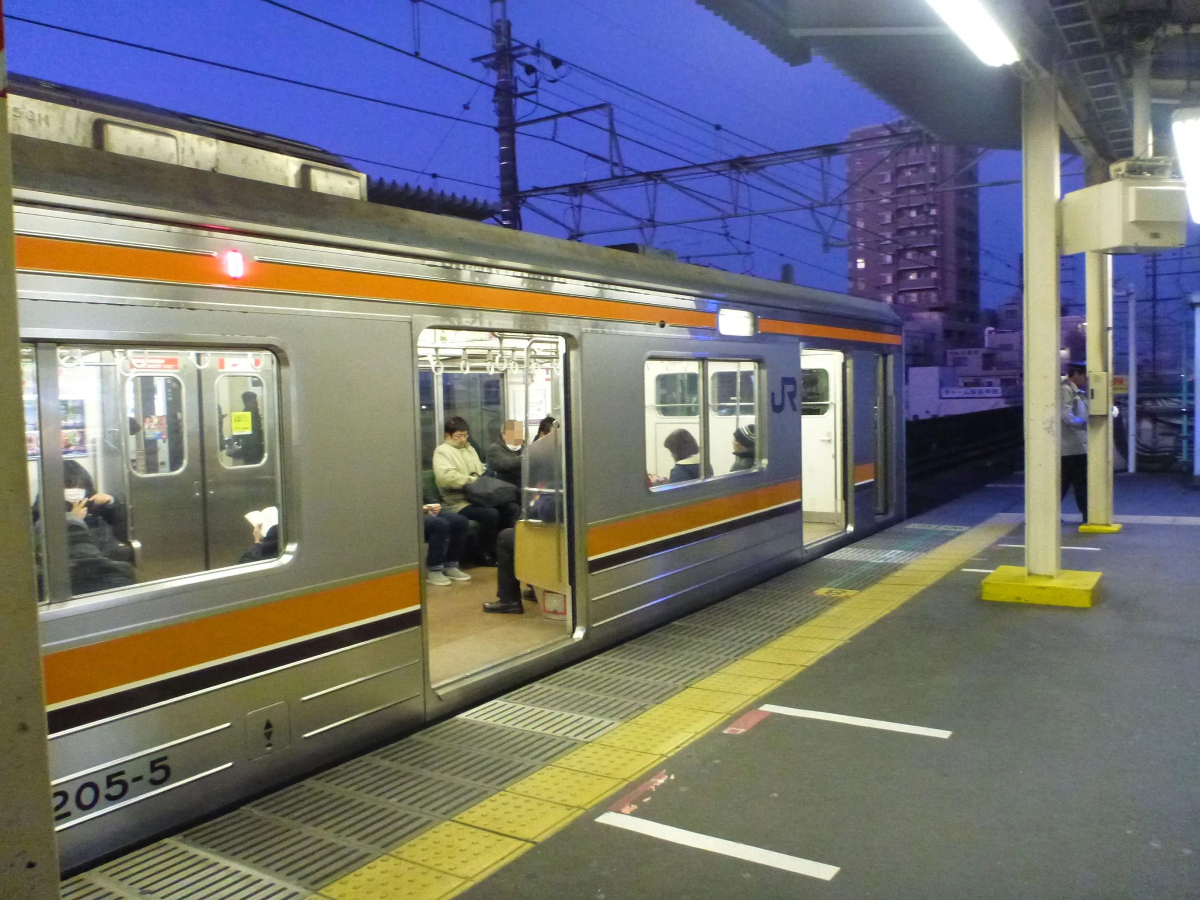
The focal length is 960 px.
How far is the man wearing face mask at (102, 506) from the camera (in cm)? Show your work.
Edges: (73, 460), (132, 565)
Actual size ≈ 40.3 cm
Size in pixels = √((132 − 73)² + (565 − 460)²) = 120 px
Distance from the camera = focal length × actual size / size in pixels = 960 × 40.3 / 120 = 322.4 cm
